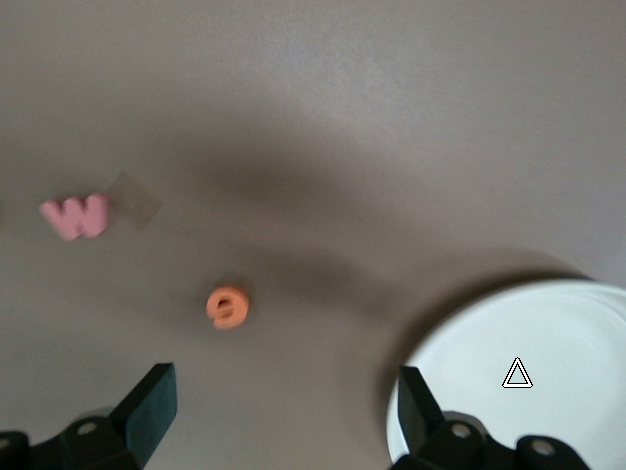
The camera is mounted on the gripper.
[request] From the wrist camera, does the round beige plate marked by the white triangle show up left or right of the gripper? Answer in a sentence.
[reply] Pretty sure it's right.
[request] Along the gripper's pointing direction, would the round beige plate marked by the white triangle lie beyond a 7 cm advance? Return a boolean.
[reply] true
